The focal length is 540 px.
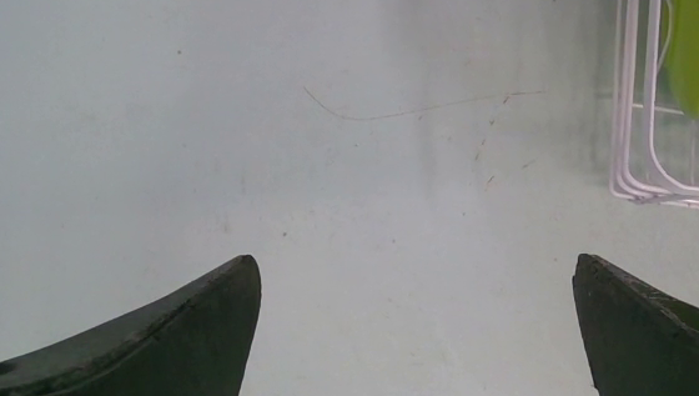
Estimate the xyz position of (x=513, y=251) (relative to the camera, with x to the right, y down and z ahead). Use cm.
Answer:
(10.8, 3.5, 34.2)

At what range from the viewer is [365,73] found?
37.9cm

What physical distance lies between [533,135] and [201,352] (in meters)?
0.30

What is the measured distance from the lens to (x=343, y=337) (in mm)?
343

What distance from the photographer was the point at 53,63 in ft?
1.33

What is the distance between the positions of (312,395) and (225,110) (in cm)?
19.8

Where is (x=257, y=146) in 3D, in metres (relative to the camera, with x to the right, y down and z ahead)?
(-0.061, -0.035, 0.376)

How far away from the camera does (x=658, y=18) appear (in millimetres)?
283

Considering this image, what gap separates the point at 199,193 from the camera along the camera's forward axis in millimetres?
374

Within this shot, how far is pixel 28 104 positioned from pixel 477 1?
32.3cm

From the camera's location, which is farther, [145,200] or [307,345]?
[145,200]

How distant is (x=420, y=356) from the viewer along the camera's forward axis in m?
0.34

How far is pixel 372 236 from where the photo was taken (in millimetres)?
355

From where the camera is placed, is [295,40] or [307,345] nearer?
[307,345]

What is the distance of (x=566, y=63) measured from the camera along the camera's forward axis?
36.5 cm

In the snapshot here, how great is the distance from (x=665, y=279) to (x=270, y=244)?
26.1 centimetres

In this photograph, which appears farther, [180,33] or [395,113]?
[180,33]

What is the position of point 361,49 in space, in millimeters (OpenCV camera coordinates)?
(9, -105, 383)

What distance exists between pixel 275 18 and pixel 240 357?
30.9 centimetres

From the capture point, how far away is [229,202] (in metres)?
0.37

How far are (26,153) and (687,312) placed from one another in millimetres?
414
